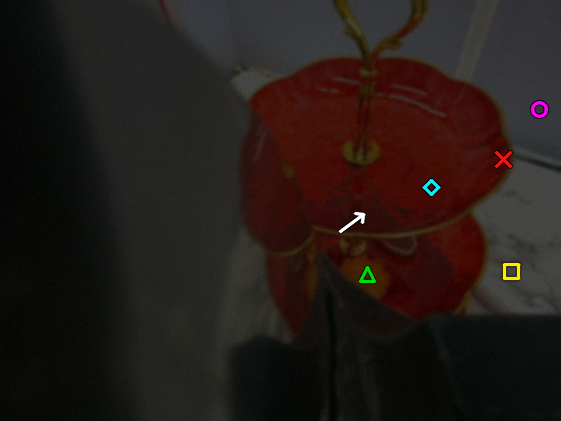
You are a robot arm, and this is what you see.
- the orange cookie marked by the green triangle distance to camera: 277 millimeters
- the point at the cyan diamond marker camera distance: 189 millimeters
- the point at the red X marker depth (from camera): 178 millimeters
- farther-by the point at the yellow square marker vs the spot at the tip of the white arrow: 214 millimeters
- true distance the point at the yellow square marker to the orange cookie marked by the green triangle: 227 millimeters
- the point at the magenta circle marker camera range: 466 millimeters
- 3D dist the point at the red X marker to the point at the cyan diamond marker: 38 millimeters
